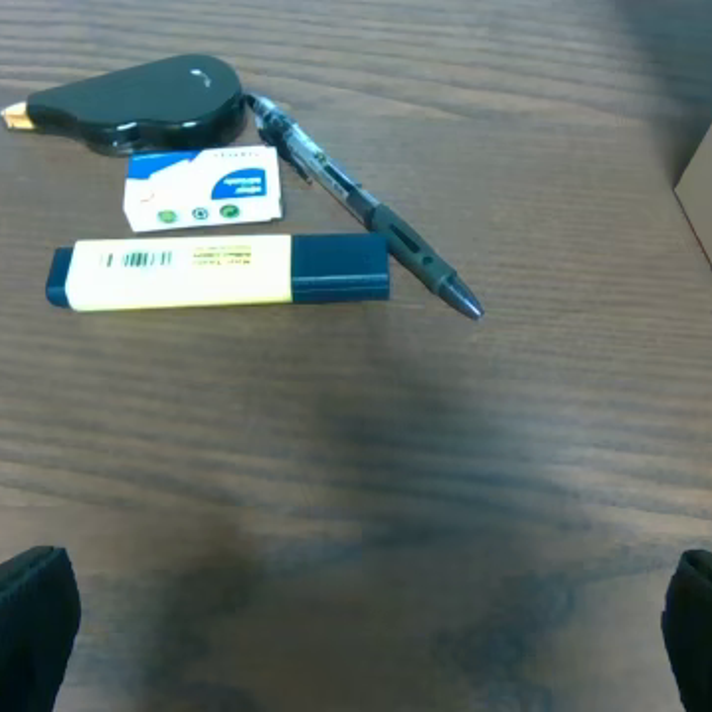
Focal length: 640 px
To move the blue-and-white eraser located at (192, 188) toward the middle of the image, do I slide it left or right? right
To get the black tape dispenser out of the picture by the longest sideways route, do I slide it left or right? right
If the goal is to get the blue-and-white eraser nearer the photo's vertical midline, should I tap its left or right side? left
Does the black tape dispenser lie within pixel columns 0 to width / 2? yes
